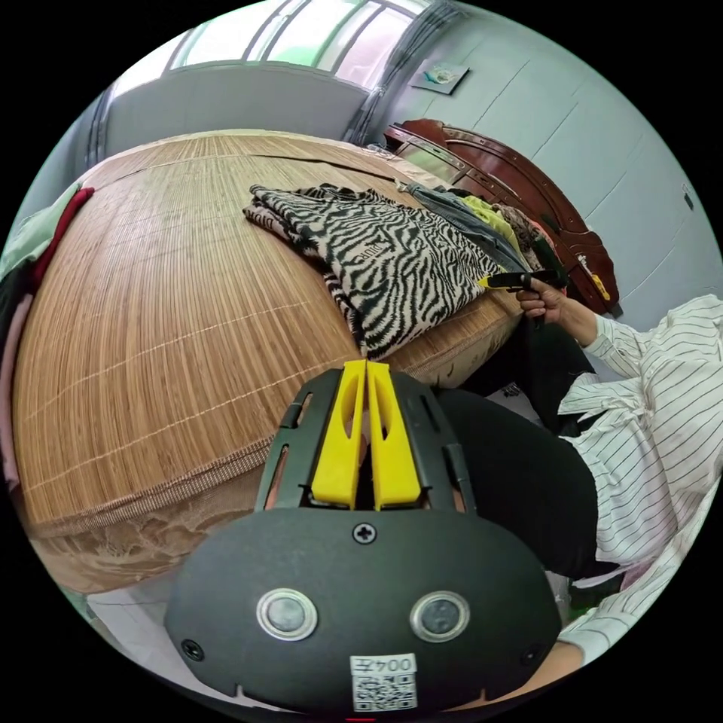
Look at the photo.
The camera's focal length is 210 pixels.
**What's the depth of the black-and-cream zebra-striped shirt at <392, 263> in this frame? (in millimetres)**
Approximately 303 millimetres.

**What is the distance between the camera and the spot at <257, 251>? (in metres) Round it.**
I'd estimate 0.23 metres.

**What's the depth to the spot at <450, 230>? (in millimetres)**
About 565 millimetres.

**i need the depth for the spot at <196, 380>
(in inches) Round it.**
It's 6 inches away.

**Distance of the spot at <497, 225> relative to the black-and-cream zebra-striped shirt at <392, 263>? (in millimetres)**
Close to 722 millimetres.

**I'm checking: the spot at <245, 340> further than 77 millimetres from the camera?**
yes

